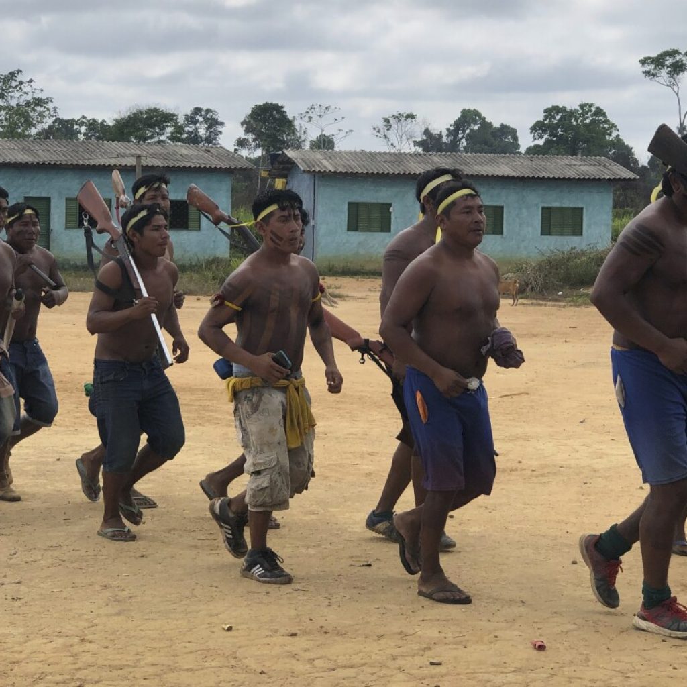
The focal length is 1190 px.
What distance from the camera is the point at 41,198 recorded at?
1259 inches

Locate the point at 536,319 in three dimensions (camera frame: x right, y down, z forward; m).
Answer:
(3.40, -0.43, 20.97)

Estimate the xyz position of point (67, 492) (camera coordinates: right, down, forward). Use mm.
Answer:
(-1739, 940, 7500)

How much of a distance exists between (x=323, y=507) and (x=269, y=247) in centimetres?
207

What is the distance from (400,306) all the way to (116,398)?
1.95 metres

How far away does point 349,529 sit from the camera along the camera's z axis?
655cm

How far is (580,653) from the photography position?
14.1ft

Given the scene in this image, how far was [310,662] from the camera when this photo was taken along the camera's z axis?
423 cm

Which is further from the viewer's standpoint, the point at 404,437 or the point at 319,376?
the point at 319,376

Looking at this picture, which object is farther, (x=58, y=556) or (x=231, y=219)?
(x=231, y=219)

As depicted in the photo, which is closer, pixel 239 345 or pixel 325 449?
pixel 239 345

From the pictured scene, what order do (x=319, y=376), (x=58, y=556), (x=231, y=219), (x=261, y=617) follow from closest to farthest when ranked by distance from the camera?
1. (x=261, y=617)
2. (x=58, y=556)
3. (x=231, y=219)
4. (x=319, y=376)

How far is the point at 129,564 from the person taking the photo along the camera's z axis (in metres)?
5.75

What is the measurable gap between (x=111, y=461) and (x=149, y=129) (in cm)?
4109

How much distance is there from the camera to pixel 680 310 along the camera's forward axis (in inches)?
182

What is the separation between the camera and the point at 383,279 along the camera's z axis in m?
6.14

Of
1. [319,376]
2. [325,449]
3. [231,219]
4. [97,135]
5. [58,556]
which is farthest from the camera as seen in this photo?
[97,135]

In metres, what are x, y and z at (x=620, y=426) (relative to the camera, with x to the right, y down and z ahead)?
(2.26, 0.68, 9.71)

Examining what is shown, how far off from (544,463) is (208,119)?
65.2 m

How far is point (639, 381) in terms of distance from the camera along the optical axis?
4.67 meters

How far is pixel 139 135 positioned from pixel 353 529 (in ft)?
135

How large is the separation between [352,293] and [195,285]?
3549mm

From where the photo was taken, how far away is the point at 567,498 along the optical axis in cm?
718
